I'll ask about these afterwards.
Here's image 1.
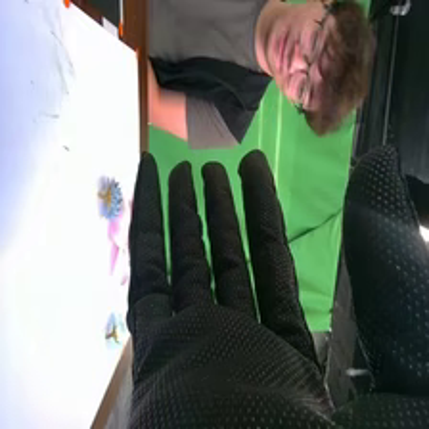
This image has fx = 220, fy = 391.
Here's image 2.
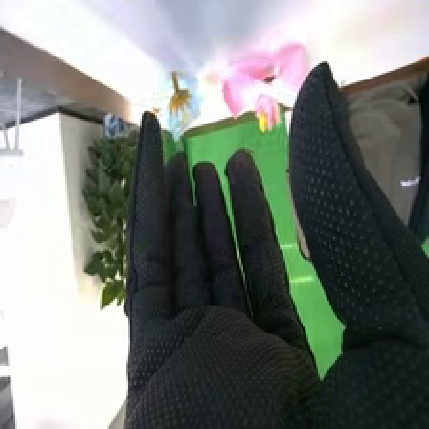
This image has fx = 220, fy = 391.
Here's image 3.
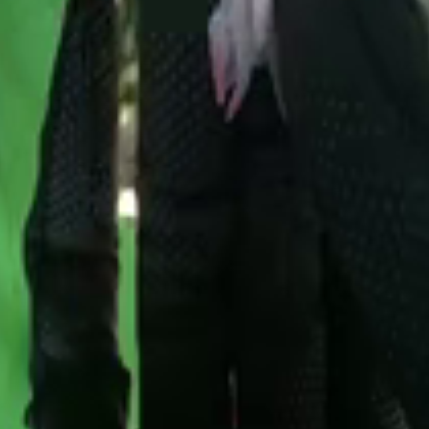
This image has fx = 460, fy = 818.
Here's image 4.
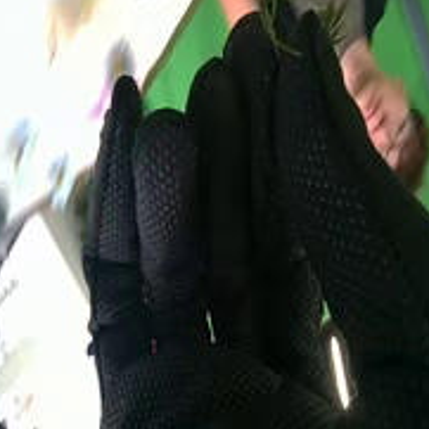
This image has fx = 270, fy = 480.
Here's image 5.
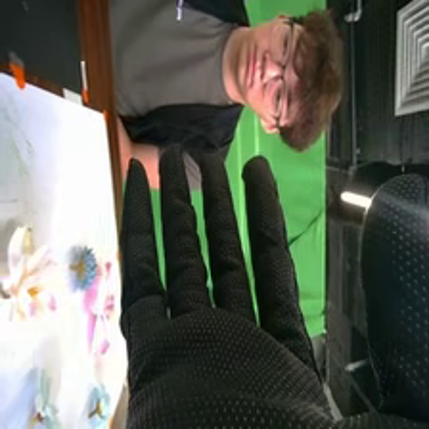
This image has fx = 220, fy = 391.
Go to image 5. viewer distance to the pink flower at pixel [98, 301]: 12.3 inches
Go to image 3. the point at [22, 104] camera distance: 50.4 inches
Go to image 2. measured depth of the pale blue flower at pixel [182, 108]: 6.3 inches
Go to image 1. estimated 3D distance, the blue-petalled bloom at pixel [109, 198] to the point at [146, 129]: 7.7 inches
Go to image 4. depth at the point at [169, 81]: 57.8 inches
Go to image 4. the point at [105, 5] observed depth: 9.0 inches
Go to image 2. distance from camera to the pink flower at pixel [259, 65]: 6.4 inches
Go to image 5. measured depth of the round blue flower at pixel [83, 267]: 11.2 inches
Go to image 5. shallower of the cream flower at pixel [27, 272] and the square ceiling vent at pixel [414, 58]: the cream flower
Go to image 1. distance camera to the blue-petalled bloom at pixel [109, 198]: 11.5 inches
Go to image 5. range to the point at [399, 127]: 65.9 inches
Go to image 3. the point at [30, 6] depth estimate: 51.1 inches
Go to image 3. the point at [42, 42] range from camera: 52.4 inches
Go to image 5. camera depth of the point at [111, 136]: 17.0 inches
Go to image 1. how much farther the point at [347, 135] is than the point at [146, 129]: 35.5 inches
